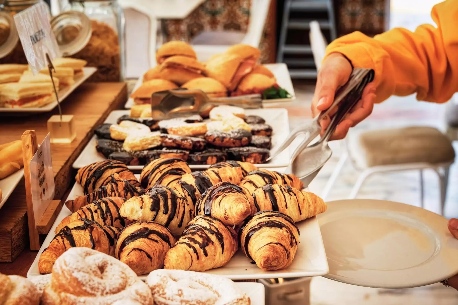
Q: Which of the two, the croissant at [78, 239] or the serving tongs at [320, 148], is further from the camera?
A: The serving tongs is the more distant one.
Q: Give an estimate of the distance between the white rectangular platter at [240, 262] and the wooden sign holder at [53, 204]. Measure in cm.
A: It comes to 28.9 cm.
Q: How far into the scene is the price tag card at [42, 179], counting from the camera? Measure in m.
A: The depth is 0.987 m.
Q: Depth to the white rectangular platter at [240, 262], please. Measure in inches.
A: 35.0 in from the camera.
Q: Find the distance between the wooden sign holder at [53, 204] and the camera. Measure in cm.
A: I'd estimate 100.3 cm.
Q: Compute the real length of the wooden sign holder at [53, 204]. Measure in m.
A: About 0.157 m.
